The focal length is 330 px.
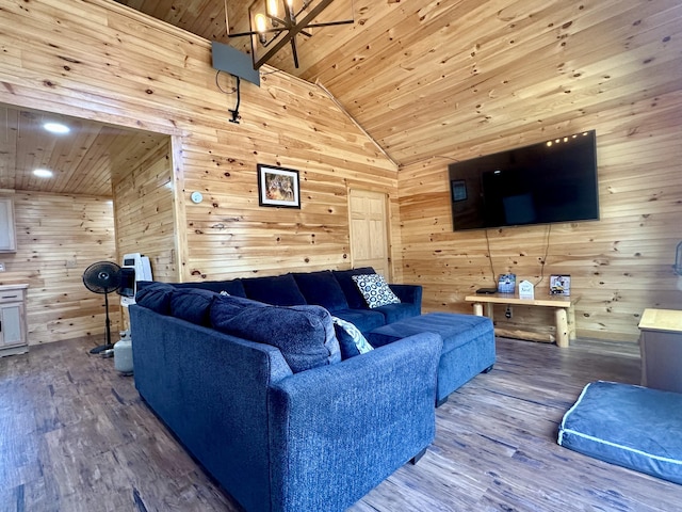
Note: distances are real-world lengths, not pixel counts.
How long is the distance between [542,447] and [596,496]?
1.10ft

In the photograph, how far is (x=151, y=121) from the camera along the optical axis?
9.17 ft

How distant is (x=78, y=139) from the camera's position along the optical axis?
10.6 ft

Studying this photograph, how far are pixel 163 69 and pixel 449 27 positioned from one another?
8.45 ft

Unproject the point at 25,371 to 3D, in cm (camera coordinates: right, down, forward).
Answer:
(-326, 119, 339)

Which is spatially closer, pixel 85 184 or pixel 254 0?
pixel 254 0

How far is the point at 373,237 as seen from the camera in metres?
4.84

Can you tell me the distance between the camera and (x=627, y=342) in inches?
129

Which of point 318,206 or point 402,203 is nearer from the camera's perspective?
point 318,206

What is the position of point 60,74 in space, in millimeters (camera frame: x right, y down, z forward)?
(-2037, -1318, 2383)

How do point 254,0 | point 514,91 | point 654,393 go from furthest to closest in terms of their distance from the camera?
point 514,91 > point 254,0 > point 654,393

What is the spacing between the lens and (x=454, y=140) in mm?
4262

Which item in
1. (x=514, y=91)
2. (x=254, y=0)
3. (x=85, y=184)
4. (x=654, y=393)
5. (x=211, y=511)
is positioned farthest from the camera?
(x=85, y=184)

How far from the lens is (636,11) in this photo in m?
2.47

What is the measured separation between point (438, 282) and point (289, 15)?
3735mm

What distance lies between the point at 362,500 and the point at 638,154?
3874 millimetres

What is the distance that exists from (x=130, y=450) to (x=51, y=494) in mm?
361

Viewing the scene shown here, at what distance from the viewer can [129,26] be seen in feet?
8.79

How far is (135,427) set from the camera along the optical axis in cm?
212

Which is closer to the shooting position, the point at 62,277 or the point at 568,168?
the point at 568,168

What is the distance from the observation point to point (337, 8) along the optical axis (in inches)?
117

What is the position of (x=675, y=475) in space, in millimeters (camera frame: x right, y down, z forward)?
(1458, 956, 1434)

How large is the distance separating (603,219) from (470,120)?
178 cm
